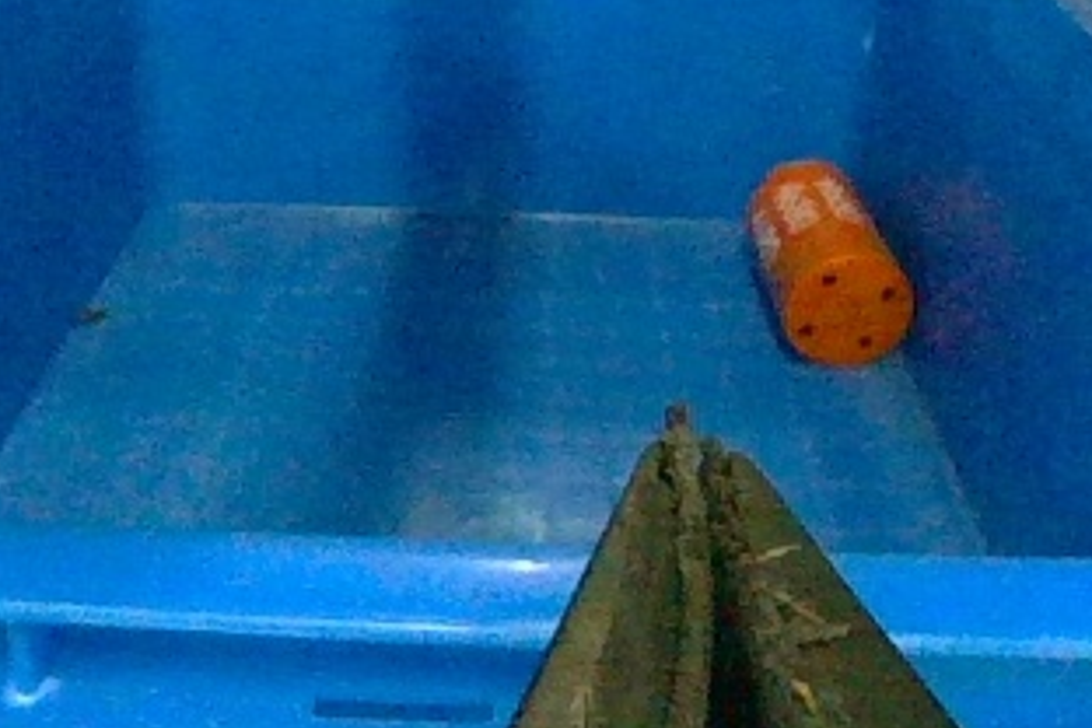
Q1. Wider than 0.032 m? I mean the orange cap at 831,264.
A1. Yes

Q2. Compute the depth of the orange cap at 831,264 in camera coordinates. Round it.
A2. 19 in

